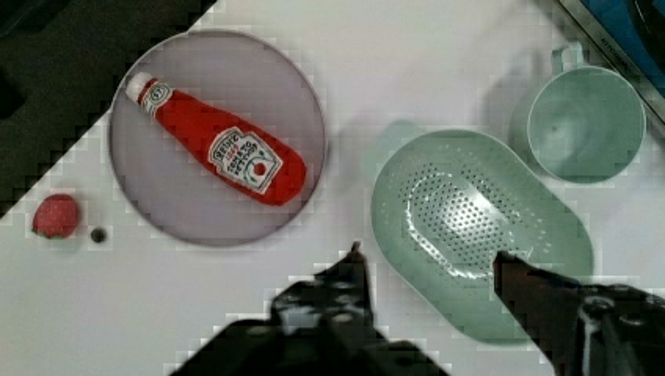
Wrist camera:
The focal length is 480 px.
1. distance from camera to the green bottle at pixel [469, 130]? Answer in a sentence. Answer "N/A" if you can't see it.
N/A
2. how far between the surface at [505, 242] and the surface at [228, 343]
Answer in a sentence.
The distance from the surface at [505, 242] to the surface at [228, 343] is 49.2 cm.
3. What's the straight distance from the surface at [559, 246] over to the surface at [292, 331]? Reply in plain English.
Straight-line distance, the surface at [559, 246] to the surface at [292, 331]: 47.6 cm.
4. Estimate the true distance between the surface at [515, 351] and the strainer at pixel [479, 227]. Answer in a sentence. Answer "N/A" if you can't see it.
The real-world distance between the surface at [515, 351] and the strainer at pixel [479, 227] is approximately 16.6 cm.
